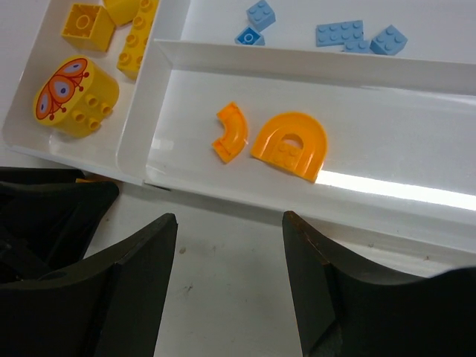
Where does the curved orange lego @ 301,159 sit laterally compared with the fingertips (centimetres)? It's 4.7 centimetres right.
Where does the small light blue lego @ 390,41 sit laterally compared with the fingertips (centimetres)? It's 10.6 centimetres right.
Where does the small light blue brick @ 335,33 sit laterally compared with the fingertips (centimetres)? It's 7.4 centimetres right.
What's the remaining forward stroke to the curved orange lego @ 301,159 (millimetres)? 55 millimetres from the fingertips.
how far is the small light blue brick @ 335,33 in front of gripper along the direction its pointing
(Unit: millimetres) That'd be 133 millimetres.
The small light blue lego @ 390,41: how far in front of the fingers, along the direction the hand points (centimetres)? Roughly 11.3 centimetres.
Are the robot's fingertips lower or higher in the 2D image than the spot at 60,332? In the 2D image, the robot's fingertips appear higher than the spot at 60,332.
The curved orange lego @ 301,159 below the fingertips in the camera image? No.
